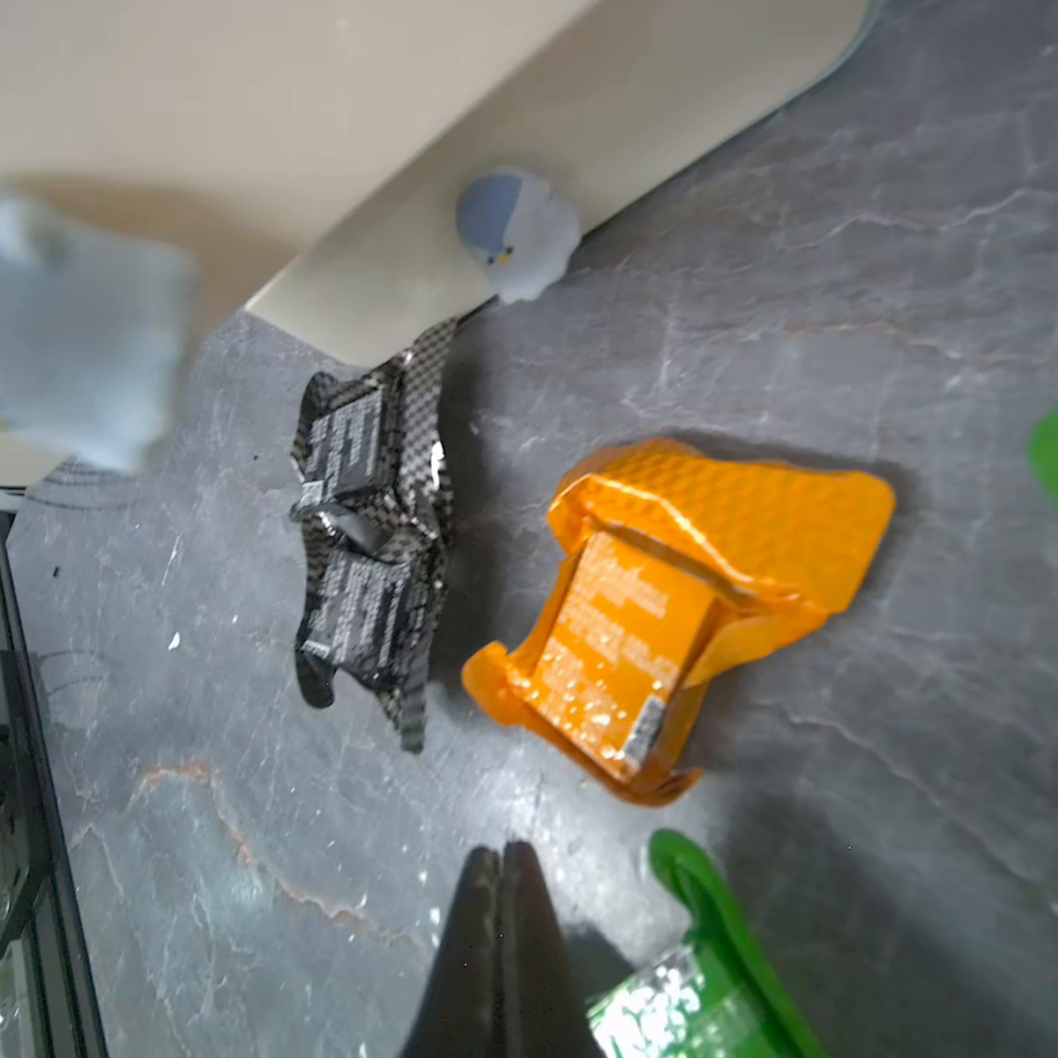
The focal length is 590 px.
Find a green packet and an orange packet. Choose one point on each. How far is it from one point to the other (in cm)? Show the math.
Green packet: at (707, 1004), depth ≈ 10.0 cm
Orange packet: at (719, 556), depth ≈ 11.7 cm
Gap across the image ≈ 7.0 cm
Depth gap = 11.7 − 10.0 = 1.7 cm
Straight-line distance = √(gap across the image² + depth gap²) = √(7.0² + 1.7²) = 7.2 cm
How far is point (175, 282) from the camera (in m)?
0.062
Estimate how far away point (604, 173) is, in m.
0.154
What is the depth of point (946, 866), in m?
0.099
